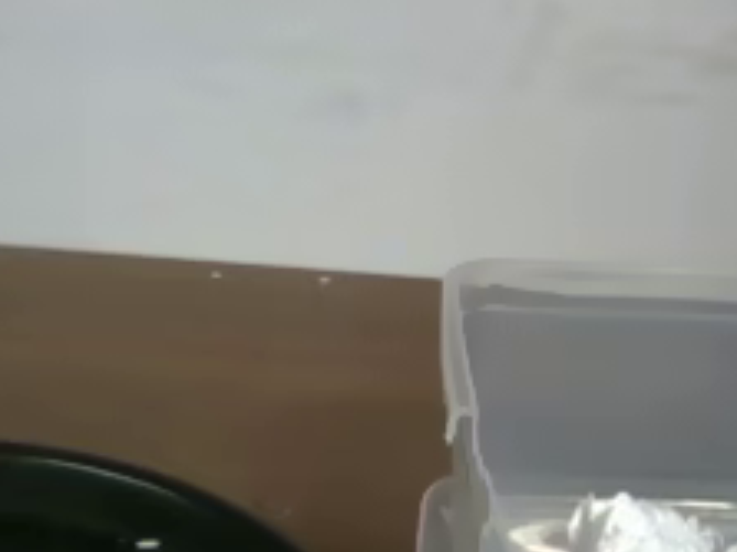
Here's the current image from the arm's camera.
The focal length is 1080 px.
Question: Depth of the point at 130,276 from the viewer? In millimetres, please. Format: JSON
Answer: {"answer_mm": 628}

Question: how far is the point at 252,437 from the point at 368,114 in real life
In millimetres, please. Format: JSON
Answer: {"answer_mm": 219}

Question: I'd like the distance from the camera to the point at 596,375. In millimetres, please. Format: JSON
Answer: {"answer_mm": 389}

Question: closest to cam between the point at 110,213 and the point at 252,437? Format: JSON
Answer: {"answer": "point at 252,437"}

